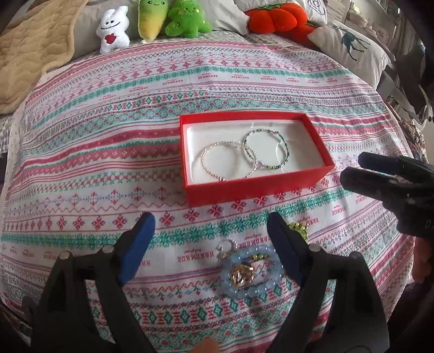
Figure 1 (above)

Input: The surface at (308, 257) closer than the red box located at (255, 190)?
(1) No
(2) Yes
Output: (2)
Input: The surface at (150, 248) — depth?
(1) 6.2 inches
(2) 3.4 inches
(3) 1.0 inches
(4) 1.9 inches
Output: (1)
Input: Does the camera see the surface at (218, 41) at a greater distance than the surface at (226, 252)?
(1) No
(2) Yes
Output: (2)
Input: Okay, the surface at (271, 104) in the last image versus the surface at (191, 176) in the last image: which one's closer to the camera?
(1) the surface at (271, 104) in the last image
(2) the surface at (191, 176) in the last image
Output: (2)
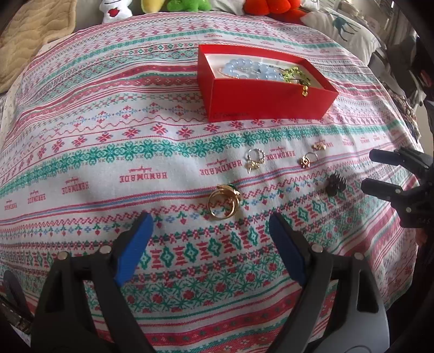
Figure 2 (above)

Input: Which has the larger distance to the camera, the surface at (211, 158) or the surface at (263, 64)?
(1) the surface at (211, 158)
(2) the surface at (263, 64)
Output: (2)
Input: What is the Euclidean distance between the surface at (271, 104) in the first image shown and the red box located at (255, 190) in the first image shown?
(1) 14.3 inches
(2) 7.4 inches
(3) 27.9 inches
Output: (2)
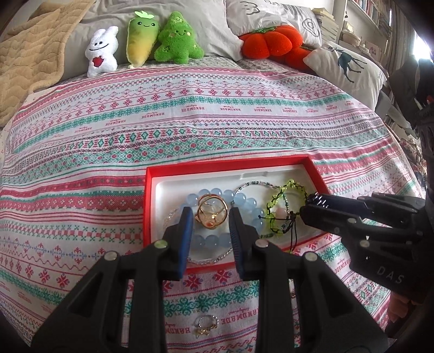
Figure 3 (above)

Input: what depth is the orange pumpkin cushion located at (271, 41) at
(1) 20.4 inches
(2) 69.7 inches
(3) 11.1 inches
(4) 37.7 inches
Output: (1)
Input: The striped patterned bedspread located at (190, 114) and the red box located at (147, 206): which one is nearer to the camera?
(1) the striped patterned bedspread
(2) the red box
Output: (2)
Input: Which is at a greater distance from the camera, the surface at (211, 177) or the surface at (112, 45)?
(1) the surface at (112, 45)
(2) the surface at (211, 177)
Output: (1)
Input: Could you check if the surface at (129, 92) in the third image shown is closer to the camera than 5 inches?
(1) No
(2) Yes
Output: (1)
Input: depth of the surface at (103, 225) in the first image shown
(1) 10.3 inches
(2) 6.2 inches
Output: (2)
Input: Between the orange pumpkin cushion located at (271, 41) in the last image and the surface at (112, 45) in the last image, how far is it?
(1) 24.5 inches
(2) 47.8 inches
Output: (1)
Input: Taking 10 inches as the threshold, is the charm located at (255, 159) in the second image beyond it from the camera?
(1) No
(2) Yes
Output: (1)
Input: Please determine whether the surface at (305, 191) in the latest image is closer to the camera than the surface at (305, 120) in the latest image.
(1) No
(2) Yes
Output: (2)
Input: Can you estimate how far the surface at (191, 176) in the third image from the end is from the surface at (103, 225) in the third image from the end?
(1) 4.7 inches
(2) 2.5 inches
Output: (1)
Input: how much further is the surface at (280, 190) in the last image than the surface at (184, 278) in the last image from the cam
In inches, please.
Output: 0.9 inches.
